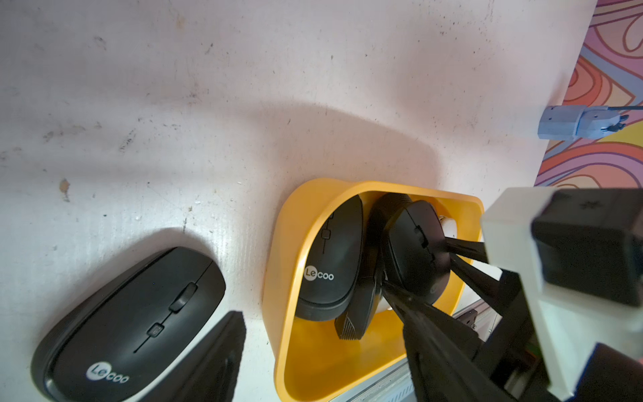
Which sits closer to the camera, pixel (320, 89) or pixel (185, 254), in this frame?
1. pixel (320, 89)
2. pixel (185, 254)
Answer: 2
So how far away from us is the black mouse seen at (417, 250) in this picture?
1. 3.5 inches
2. 5.2 inches
3. 7.7 inches
Answer: 3
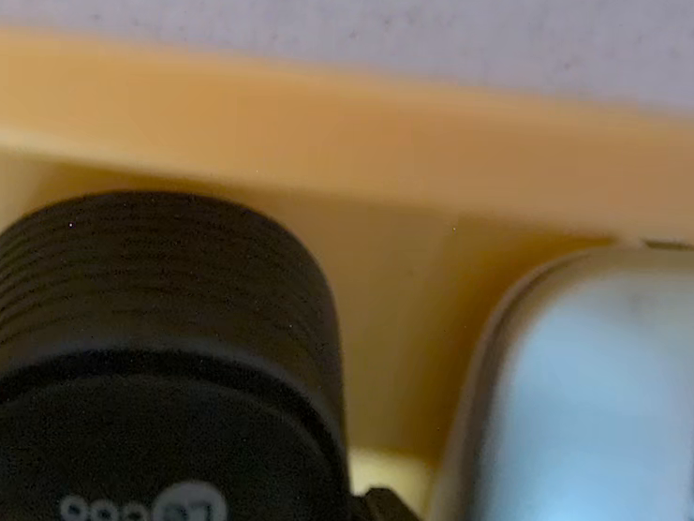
Which sits closer to the camera, the black mouse seen at (145, 434) or pixel (438, 68), in this frame?
1. the black mouse seen at (145, 434)
2. pixel (438, 68)
Answer: 1
So how far away from us is pixel (480, 264) in this picture?
1. 13.6 inches
2. 4.6 inches
3. 7.9 inches
Answer: 2
